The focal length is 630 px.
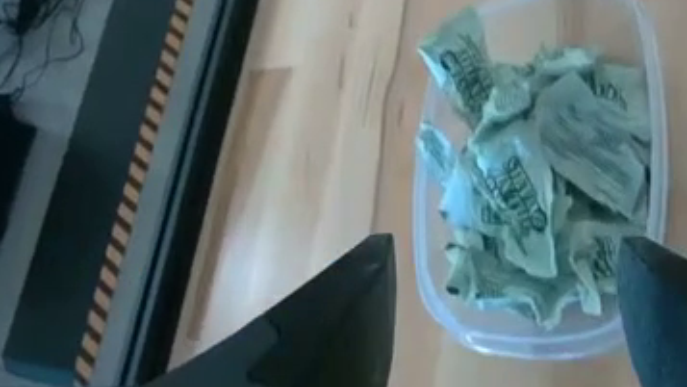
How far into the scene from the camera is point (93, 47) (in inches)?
100.01

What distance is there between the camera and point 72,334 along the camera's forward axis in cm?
205.0

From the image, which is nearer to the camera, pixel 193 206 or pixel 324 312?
pixel 324 312

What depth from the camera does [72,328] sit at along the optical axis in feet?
6.760

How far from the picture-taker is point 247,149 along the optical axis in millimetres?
408

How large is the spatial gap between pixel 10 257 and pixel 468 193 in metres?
2.548

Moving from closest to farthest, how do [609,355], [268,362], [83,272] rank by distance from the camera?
1. [268,362]
2. [609,355]
3. [83,272]

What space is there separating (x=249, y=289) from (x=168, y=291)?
0.193ft

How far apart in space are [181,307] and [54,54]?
2.626 metres

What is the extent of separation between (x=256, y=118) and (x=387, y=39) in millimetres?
104

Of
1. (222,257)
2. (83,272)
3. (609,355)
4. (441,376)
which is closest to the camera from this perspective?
(609,355)

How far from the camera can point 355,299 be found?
8.2 cm

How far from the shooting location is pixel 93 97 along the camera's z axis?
2.386 m

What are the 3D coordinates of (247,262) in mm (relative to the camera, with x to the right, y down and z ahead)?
(-53, 40, 379)

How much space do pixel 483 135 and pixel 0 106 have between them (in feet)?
9.808

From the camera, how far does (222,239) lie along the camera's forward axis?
0.398 m

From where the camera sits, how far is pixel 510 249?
22.0cm

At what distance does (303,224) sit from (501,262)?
15.1 centimetres

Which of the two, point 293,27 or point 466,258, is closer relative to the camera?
point 466,258

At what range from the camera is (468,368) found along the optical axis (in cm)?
27.1

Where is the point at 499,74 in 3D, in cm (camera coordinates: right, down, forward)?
(6.6, -5.0, 25.4)

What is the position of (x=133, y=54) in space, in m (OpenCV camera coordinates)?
(-0.716, -0.487, 2.295)

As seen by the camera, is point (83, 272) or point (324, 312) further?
point (83, 272)
